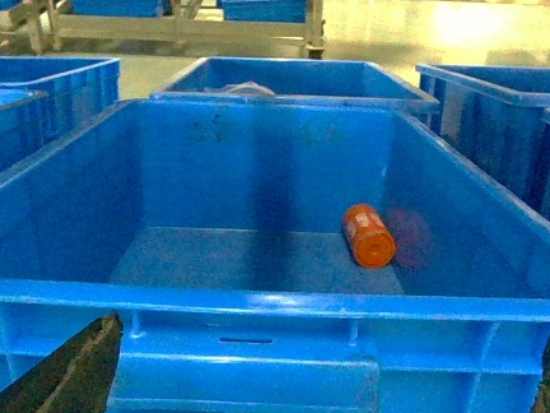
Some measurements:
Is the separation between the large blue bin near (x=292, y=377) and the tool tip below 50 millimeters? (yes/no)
no
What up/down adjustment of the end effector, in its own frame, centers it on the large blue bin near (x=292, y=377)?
78 millimeters down
